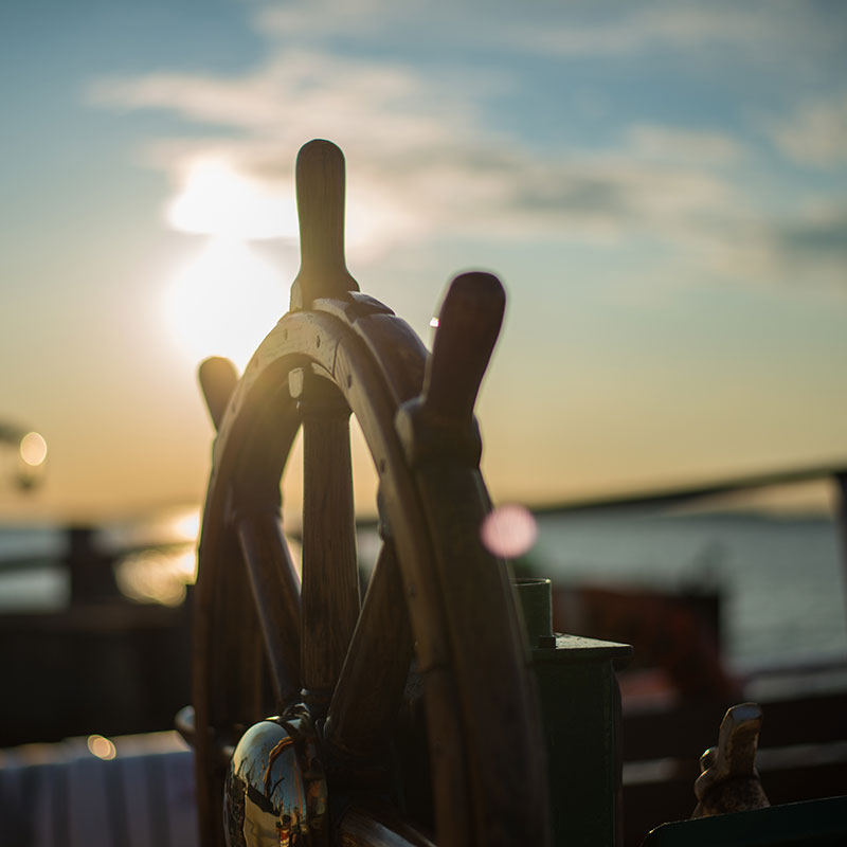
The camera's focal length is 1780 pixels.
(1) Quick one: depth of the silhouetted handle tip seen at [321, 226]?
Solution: about 1.74 meters
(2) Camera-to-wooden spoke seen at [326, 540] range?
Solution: about 1.72 meters
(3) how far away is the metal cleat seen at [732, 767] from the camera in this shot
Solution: about 1.57 meters
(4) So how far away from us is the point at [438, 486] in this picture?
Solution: about 1.41 meters
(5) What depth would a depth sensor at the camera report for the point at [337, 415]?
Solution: about 1.74 meters
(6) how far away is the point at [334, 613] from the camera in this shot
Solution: about 1.70 meters
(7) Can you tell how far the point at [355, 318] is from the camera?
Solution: about 1.57 meters
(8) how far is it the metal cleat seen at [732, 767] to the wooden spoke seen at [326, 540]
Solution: about 0.44 meters
